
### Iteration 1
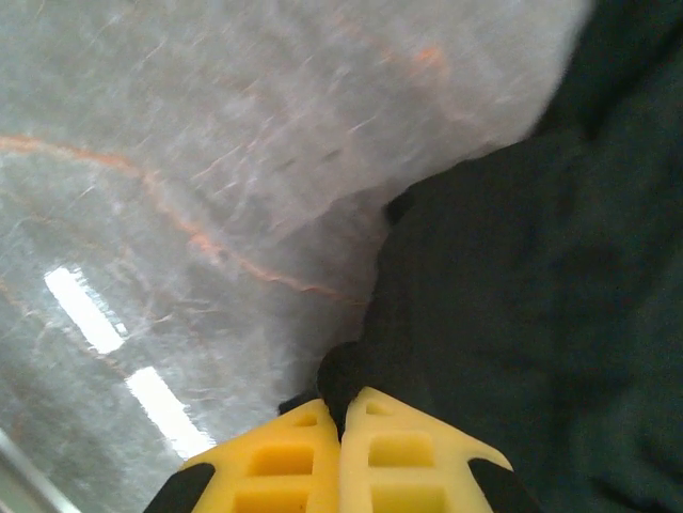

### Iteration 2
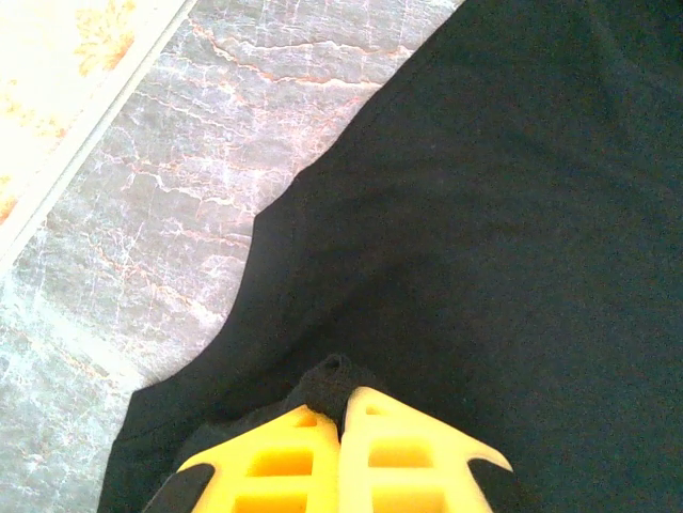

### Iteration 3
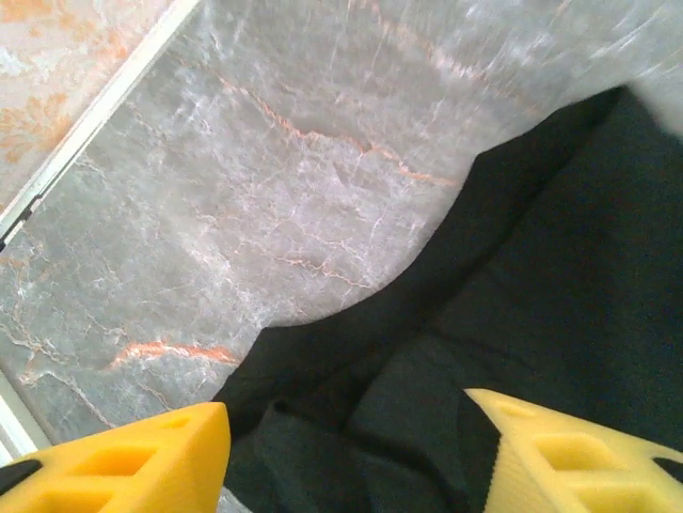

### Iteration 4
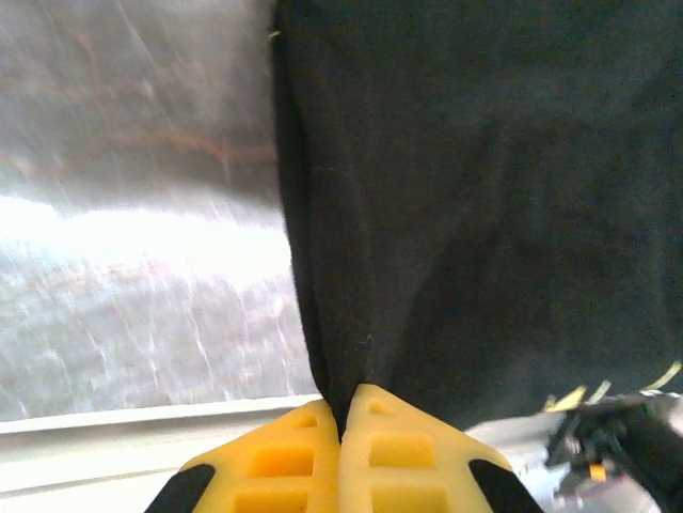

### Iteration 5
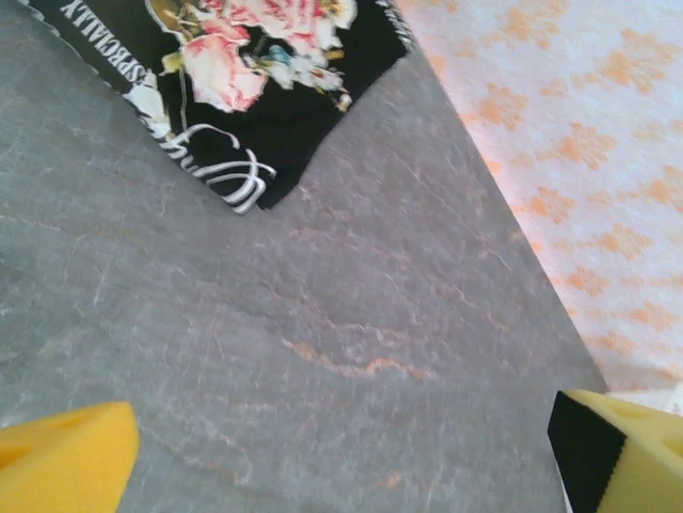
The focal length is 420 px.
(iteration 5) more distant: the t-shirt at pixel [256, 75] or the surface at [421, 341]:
The surface at [421, 341]
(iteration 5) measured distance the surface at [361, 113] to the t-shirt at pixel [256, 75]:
131 mm
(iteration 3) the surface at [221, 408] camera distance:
85 mm
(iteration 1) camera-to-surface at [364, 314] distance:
221 mm
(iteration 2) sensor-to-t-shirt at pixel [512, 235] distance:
222 mm
